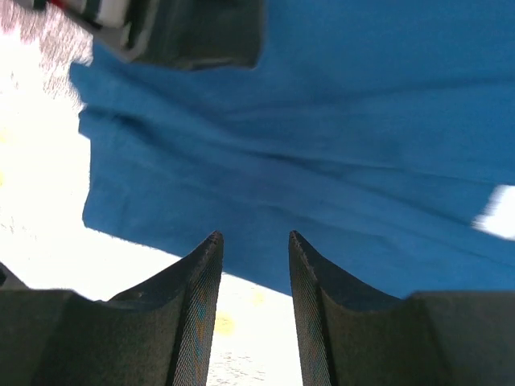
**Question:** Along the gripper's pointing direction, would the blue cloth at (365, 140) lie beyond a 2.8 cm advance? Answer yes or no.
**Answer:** Yes.

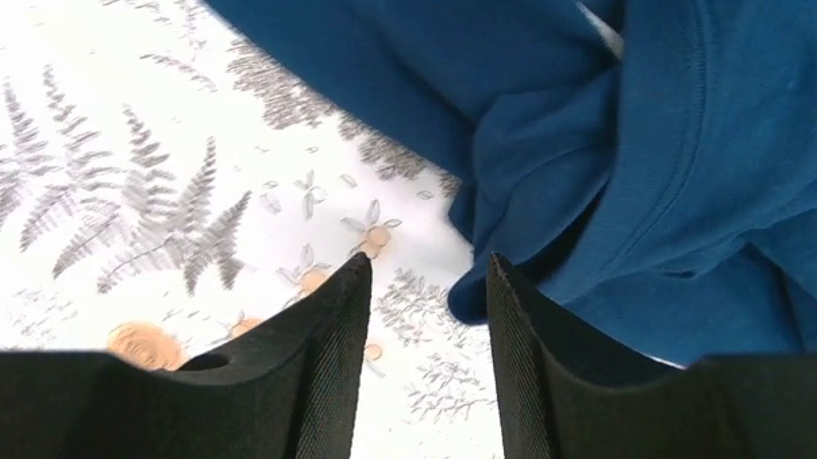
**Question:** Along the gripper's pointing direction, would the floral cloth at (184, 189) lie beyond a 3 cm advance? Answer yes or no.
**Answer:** Yes.

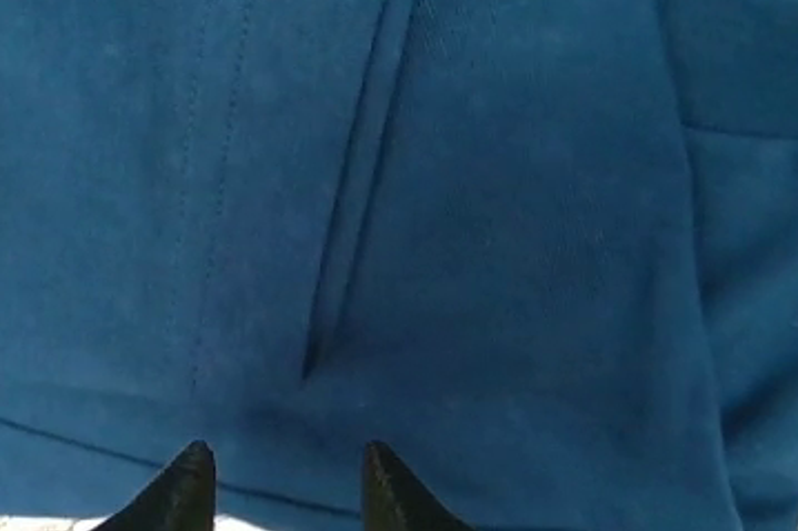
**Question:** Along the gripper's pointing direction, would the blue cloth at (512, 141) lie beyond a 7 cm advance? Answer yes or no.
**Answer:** No.

